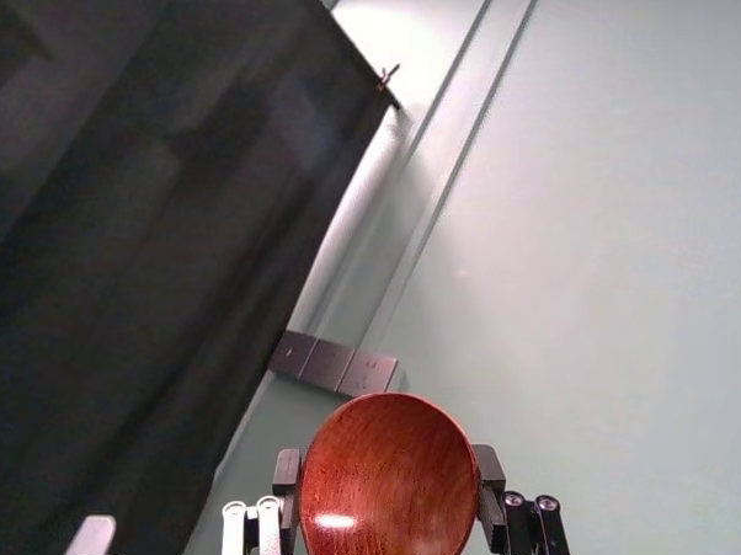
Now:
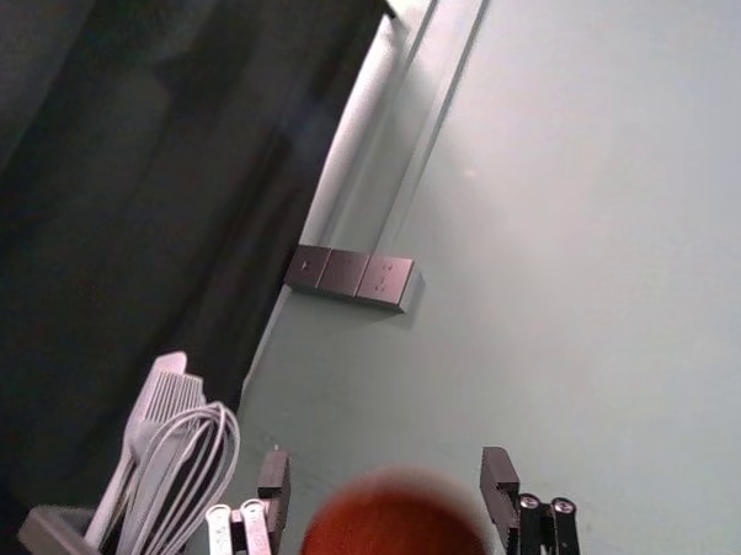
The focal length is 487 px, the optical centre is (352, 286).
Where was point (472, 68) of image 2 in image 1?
[469, 167]
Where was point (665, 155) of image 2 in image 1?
[653, 277]
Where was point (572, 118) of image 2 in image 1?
[564, 228]
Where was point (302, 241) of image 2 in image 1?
[288, 329]
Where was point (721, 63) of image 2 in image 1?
[709, 190]
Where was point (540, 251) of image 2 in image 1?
[526, 363]
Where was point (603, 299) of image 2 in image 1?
[586, 422]
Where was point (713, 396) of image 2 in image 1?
[698, 546]
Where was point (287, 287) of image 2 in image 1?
[270, 372]
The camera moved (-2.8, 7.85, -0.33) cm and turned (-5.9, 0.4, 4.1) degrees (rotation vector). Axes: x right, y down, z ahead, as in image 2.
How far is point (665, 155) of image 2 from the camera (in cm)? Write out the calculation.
Match in image 1: (653, 277)
Lens distortion: small
With the camera's turn undone = (653, 277) rotated by (5.9, -0.4, -4.1) degrees = (648, 205)
Shift in y = 205 - 155 = 50 px
Pixels from centre = 205 - 286 = -81 px
Depth = (focal length * move down - pixels from centre * move ahead) / shift = (487 * 7.85 - (-81) * (-0.33)) / 50 = (3822.95 - 26.73) / 50 = 3796.22 / 50 = 75.9 cm
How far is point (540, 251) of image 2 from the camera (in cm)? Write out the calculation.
Match in image 1: (526, 363)
Lens distortion: small
With the camera's turn undone = (526, 363) rotated by (5.9, -0.4, -4.1) degrees = (524, 300)
Shift in y = 300 - 251 = 49 px
Pixels from centre = 300 - 286 = 14 px
Depth = (focal length * move down - pixels from centre * move ahead) / shift = (487 * 7.85 - 14 * (-0.33)) / 49 = (3822.95 - (-4.62)) / 49 = 3827.57 / 49 = 78.1 cm
